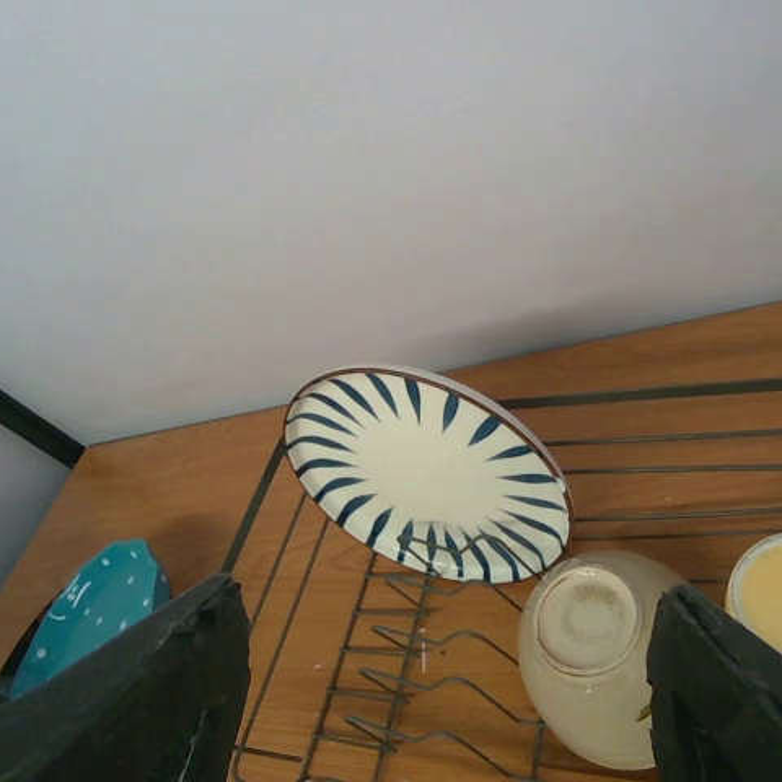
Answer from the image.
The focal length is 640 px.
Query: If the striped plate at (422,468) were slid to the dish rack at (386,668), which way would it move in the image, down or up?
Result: Down
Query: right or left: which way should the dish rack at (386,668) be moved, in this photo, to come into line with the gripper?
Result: Right
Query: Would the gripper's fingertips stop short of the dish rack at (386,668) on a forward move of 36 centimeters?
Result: No
